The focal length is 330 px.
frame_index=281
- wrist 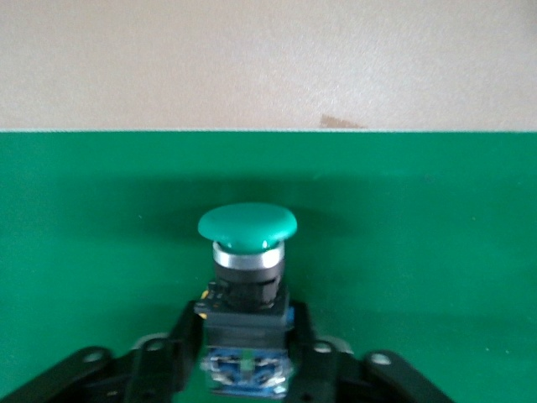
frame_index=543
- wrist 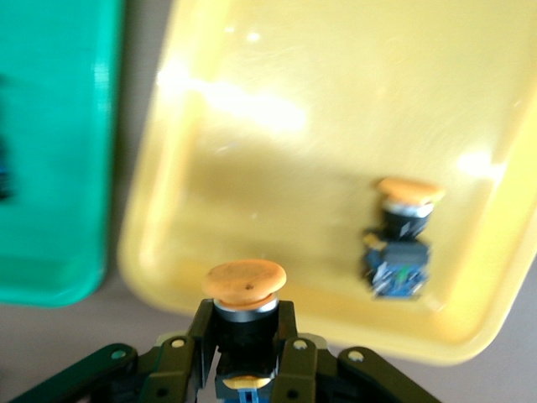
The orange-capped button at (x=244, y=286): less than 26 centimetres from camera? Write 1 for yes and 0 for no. 1
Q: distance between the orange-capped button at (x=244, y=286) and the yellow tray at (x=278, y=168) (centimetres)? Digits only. 10.1
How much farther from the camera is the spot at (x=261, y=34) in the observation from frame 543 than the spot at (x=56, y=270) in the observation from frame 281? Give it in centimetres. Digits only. 4.5
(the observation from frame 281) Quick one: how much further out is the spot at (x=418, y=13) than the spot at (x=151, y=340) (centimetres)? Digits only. 6.9
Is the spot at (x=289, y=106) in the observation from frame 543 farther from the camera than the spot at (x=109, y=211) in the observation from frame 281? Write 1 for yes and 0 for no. 1
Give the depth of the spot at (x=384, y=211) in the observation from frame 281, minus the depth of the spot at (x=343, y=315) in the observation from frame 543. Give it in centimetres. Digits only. -9.1
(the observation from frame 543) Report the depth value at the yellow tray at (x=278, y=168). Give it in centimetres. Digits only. 21.9
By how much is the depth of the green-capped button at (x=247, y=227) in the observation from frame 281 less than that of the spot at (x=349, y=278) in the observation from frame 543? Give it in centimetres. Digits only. 11.4
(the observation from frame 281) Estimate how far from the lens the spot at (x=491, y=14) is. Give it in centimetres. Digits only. 18.6
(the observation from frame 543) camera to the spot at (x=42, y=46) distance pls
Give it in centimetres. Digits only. 19.0
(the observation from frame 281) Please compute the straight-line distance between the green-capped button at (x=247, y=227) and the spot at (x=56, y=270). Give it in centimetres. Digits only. 10.1
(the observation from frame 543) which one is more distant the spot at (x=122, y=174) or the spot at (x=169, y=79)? spot at (x=122, y=174)
